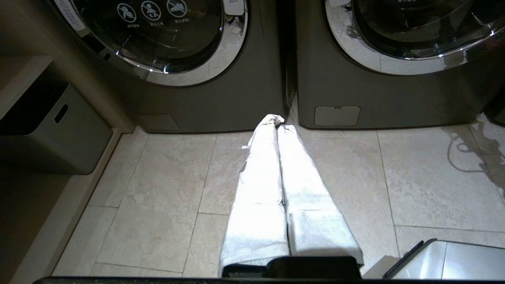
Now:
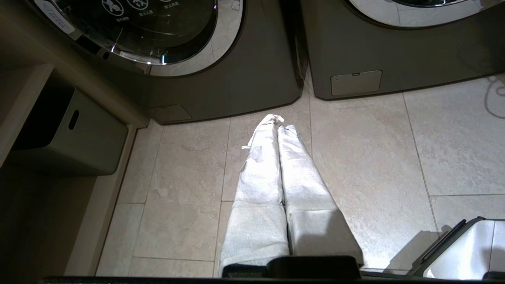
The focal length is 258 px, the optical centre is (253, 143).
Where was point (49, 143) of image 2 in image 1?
[31, 133]
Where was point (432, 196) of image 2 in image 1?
[397, 226]
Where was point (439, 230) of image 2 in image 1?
[401, 256]
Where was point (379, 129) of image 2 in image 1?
[354, 160]
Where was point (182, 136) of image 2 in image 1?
[166, 146]
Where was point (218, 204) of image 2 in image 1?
[194, 215]
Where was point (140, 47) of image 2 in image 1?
[144, 54]
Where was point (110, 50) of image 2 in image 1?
[115, 52]
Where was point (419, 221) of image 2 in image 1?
[384, 248]
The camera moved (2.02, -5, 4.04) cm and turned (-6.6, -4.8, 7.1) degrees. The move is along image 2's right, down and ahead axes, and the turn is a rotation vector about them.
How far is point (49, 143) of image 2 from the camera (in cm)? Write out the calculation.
Same point in image 1: (31, 133)
Lens distortion: small
Corrected for the turn = (31, 133) rotated by (6.6, 4.8, -7.1) degrees = (64, 129)
Disparity in x = 64 − 49 = 15 px
Pixels from centre = 64 − 253 = -189 px
Depth = (focal length × move right − pixels from centre × move ahead) / disparity = (258 × 2.02 − (-189) × 4.04) / 15 = (521.16 − (-763.56)) / 15 = 1284.72 / 15 = 85.6 cm
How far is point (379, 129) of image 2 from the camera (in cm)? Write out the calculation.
Same point in image 1: (354, 160)
Lens distortion: small
Corrected for the turn = (354, 160) rotated by (6.6, 4.8, -7.1) degrees = (380, 116)
Disparity in y = 116 − 129 = -13 px
Pixels from centre = 116 − 143 = -27 px
Depth = (focal length × move down − pixels from centre × move ahead) / disparity = (258 × (-5) − (-27) × 4.04) / (-13) = (-1290 − (-109.08)) / (-13) = -1180.92 / (-13) = 90.8 cm
